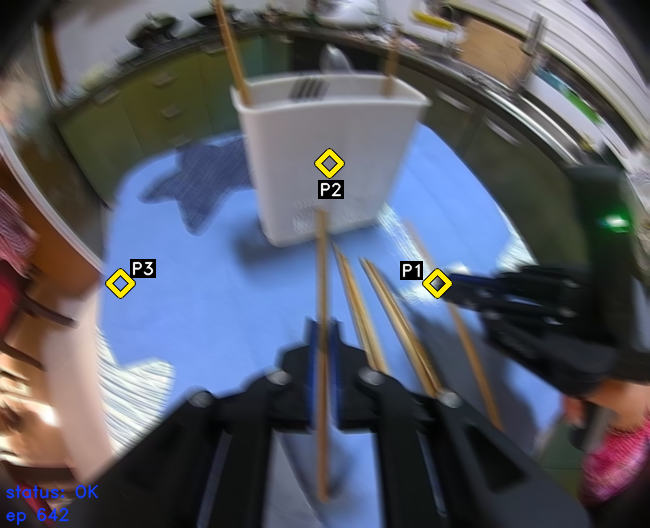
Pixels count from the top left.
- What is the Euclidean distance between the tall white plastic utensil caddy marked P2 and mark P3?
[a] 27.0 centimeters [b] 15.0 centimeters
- [a]
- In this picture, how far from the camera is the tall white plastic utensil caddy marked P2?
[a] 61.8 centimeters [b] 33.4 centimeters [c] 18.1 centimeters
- [c]
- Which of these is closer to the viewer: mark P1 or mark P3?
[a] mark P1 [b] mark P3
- [a]
